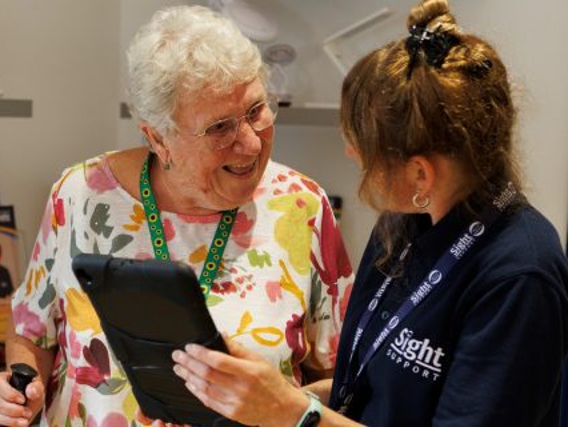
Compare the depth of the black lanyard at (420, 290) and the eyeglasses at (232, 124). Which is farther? the eyeglasses
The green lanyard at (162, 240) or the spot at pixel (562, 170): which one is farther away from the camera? the spot at pixel (562, 170)
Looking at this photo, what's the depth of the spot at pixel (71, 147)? 352 cm
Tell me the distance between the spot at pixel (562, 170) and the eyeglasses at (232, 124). 94 cm
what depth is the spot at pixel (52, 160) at 347 cm
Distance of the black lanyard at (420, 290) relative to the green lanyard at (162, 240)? 58 cm
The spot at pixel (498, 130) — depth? 198 cm
